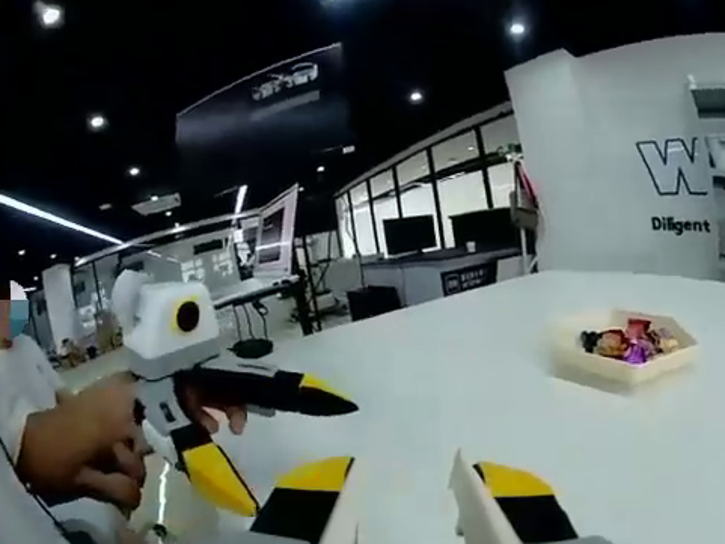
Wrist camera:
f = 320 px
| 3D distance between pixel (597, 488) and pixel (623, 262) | 102.3 in. |
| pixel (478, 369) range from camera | 14.3 in. |
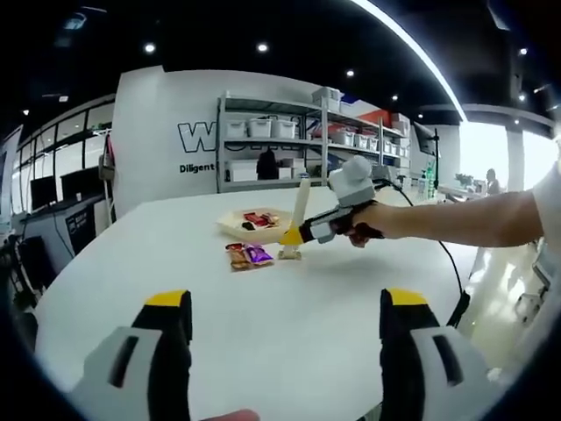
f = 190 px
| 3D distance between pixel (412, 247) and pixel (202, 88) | 118.8 in. |
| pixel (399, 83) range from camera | 107.6 in. |
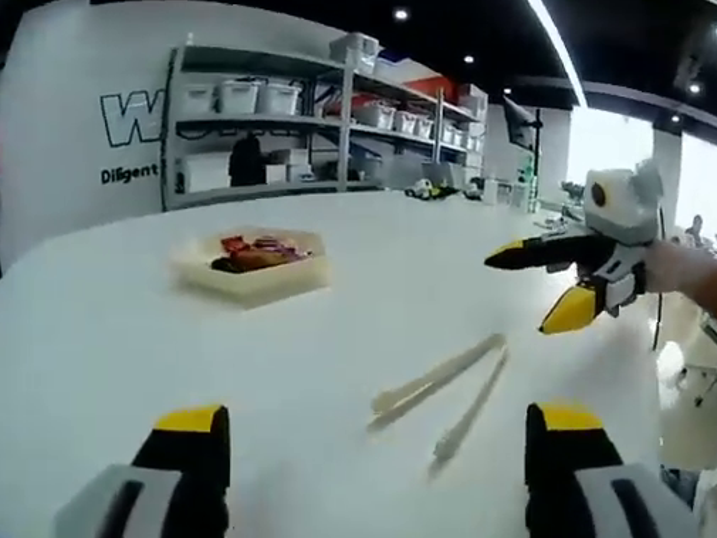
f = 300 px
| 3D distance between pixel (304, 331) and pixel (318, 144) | 116.7 in. |
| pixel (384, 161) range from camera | 110.3 in. |
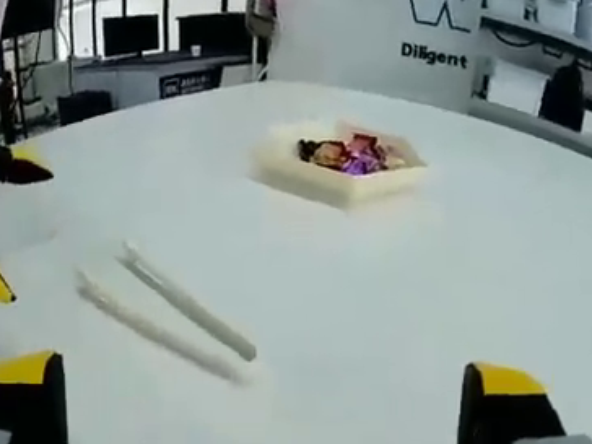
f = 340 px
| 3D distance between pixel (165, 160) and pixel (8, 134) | 24.7 in. |
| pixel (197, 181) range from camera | 14.5 in. |
